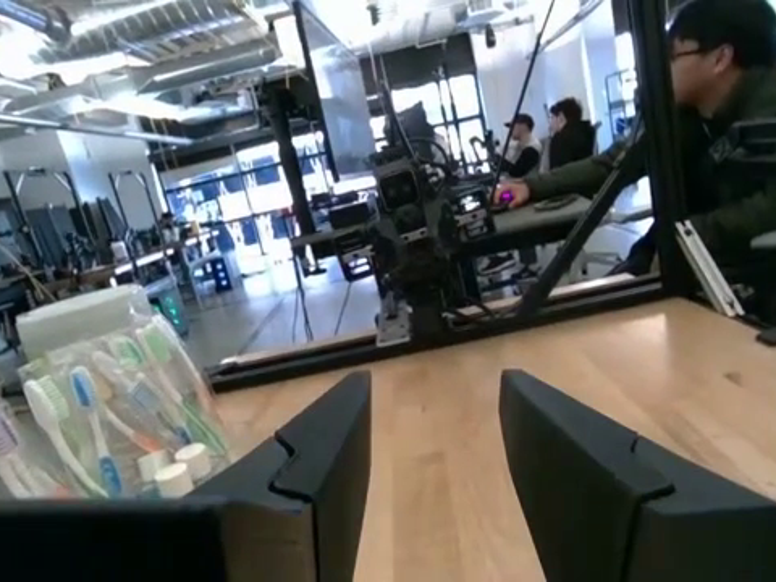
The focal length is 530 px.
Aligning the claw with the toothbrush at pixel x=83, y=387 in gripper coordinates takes 0.213m left and 0.122m down.
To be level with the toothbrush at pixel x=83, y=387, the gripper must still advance 0.211m.
